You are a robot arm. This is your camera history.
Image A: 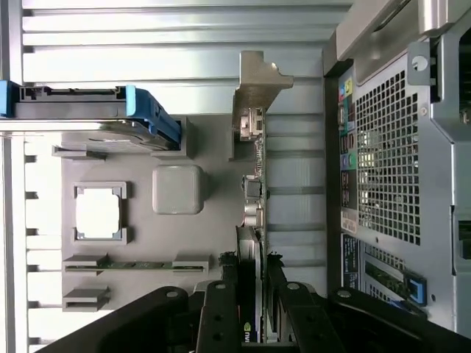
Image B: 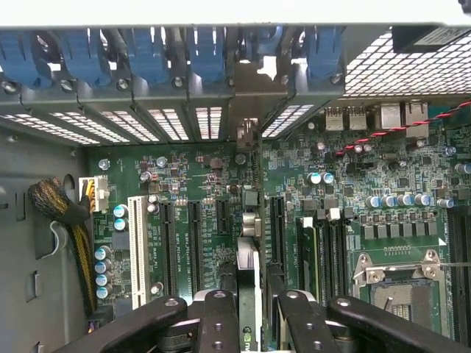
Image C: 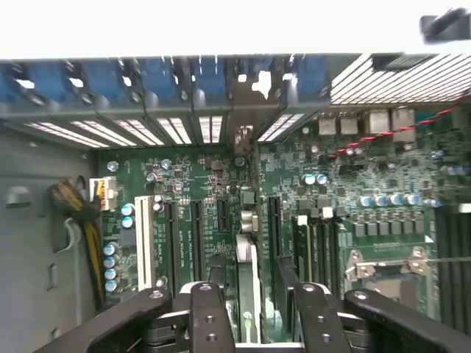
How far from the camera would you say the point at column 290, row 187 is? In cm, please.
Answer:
Approx. 23.7 centimetres
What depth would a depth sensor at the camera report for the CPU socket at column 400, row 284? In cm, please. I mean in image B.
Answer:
Approx. 22.3 centimetres
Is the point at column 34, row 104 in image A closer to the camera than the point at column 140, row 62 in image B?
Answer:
No
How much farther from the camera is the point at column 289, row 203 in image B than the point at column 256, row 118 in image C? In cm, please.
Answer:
7.4 centimetres
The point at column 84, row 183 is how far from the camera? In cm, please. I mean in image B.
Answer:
Approx. 18.7 centimetres
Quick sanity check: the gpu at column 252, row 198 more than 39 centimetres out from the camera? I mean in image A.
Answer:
No
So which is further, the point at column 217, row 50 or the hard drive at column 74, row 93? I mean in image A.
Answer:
The point at column 217, row 50
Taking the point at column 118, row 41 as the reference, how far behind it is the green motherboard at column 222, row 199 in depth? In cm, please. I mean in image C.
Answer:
Approx. 14.9 centimetres
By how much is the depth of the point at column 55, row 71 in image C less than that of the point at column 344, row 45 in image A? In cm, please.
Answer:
13.7 centimetres
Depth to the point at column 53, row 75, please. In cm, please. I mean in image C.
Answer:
Approx. 10.6 centimetres
